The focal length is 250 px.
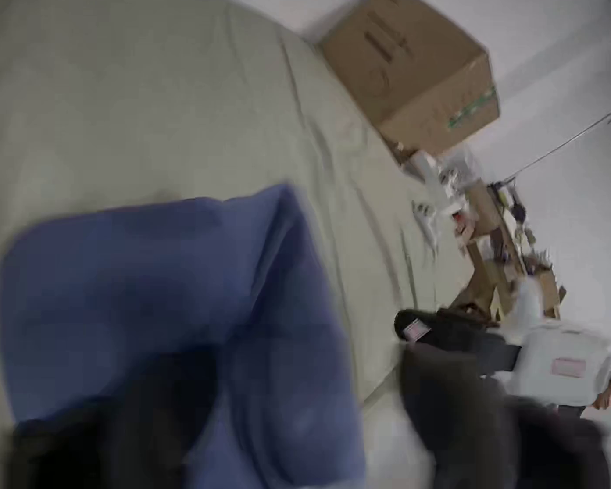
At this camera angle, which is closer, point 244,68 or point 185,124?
point 185,124

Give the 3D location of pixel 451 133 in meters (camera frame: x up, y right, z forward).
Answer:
(0.474, 0.620, 0.878)

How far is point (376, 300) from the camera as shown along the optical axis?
0.333 meters

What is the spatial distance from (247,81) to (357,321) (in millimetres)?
420

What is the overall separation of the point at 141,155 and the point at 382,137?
80.5 cm

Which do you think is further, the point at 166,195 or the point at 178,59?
the point at 178,59

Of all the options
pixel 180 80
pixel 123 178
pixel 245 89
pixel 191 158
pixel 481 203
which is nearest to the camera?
pixel 123 178

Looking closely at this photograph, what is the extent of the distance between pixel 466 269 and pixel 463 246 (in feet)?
0.583

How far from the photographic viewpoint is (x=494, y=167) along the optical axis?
1946 millimetres

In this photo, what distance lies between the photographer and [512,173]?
192.4cm

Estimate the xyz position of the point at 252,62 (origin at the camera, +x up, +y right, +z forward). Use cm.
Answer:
(37.5, -10.9, 41.7)

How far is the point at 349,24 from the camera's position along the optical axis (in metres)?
0.784

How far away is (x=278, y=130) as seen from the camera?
0.358 m

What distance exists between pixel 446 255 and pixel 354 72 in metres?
0.746

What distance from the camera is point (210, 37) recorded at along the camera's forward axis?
36.1 cm

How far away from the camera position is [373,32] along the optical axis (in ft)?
2.367

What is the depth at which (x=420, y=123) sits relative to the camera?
78.3cm

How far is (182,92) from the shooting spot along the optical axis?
0.256 metres

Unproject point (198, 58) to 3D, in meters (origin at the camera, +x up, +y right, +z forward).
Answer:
(0.300, -0.174, 0.307)

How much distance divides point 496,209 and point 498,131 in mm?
886

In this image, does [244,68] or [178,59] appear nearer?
[178,59]

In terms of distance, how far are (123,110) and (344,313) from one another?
33.3 centimetres

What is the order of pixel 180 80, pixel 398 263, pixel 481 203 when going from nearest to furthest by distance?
pixel 180 80 → pixel 398 263 → pixel 481 203
